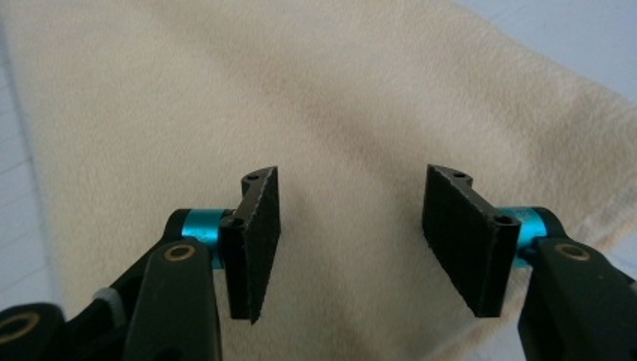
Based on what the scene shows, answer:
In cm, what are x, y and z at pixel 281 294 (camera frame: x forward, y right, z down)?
(11.5, -1.3, 4.0)

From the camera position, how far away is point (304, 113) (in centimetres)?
15.0

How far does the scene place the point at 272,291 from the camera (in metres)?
0.112

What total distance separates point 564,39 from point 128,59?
0.742ft

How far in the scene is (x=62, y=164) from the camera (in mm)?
153

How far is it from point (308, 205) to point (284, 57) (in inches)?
3.14

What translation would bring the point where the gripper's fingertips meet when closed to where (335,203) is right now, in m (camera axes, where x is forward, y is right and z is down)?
(0.019, -0.002, 0.003)

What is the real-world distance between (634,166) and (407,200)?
3.35 inches

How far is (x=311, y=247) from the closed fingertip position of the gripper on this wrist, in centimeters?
2.5

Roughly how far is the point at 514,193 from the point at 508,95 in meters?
0.058

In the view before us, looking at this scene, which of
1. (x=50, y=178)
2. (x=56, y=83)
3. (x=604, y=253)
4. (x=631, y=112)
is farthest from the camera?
(x=56, y=83)

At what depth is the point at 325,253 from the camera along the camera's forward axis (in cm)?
12.3

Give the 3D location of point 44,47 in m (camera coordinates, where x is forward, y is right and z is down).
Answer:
(0.192, -0.162, -0.078)

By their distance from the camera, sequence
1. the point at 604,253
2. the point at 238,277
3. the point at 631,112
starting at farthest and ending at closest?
the point at 631,112, the point at 604,253, the point at 238,277

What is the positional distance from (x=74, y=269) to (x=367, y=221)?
118mm

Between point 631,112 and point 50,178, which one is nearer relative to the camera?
point 631,112

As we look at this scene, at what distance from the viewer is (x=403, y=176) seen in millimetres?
133

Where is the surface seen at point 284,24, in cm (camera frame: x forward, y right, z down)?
(17.5, -1.8, -8.3)

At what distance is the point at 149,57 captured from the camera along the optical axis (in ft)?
0.584

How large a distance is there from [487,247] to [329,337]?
0.065 metres

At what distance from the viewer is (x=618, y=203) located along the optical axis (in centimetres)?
11.8

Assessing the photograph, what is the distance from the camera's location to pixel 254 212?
75 mm

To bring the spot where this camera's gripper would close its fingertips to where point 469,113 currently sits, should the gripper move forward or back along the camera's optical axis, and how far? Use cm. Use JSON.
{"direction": "forward", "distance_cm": 3.0}

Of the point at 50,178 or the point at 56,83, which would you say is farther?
the point at 56,83

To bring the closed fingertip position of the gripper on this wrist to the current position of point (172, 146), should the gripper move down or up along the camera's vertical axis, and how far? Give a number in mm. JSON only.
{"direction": "up", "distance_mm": 22}

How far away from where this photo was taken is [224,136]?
15.0 centimetres

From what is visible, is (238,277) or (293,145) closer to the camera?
(238,277)
